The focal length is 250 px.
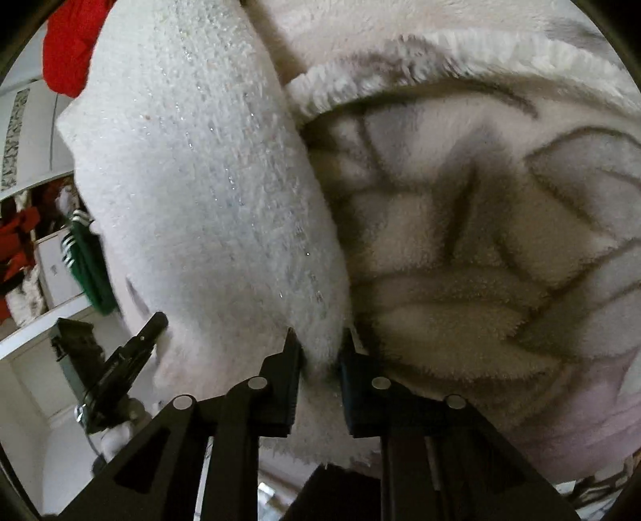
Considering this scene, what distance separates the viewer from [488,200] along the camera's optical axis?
8.3 cm

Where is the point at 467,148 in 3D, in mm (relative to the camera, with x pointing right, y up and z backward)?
(60, 51, -78)

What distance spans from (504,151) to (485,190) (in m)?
0.02

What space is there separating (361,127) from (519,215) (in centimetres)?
7.9

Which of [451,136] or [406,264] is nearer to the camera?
[451,136]

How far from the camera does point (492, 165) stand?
0.08 m

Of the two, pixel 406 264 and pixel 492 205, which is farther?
pixel 406 264

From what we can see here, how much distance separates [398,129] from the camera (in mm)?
89

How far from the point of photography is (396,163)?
9.7 centimetres

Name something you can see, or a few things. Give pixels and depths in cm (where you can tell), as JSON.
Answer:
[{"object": "green striped garment", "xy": [86, 264]}, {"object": "patterned blanket", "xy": [480, 240], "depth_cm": 9.1}, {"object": "red cloth", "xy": [72, 43]}]

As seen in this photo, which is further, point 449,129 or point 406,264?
point 406,264

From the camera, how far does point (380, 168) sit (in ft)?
0.34

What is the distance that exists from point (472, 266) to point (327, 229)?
6.9 cm

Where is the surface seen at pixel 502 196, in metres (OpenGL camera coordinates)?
(0.075, 0.032, -0.078)

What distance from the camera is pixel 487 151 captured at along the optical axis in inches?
2.91

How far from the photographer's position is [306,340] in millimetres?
111

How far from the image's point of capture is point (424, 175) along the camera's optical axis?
0.09 meters

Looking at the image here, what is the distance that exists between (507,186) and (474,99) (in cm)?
3.9
